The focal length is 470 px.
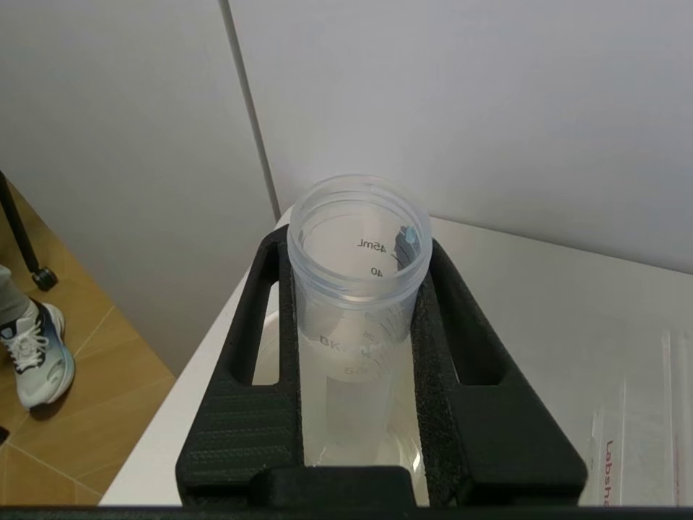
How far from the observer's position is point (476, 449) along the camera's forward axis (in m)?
0.07

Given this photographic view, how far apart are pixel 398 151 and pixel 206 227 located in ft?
0.80

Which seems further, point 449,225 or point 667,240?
point 449,225

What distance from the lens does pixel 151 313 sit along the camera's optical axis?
76.0 centimetres

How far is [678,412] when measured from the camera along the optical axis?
0.742ft

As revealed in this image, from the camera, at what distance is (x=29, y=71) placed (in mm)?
377

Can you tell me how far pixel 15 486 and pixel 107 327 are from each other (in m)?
0.39

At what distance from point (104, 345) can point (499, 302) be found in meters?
1.10

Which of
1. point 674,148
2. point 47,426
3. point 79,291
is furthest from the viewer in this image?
point 79,291

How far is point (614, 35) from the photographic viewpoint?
198 millimetres

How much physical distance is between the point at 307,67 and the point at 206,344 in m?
0.17

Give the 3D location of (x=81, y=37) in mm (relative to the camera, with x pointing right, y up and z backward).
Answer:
(-193, 162, -321)

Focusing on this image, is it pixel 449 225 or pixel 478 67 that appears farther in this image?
pixel 449 225

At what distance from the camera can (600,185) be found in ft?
0.83

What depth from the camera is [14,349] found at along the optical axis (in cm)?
98.7

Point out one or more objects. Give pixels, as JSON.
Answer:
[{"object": "clear empty test tube", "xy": [357, 289]}]

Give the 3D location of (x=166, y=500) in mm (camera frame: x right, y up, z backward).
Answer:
(-87, -116, -217)

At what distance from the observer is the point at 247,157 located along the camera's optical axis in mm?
344
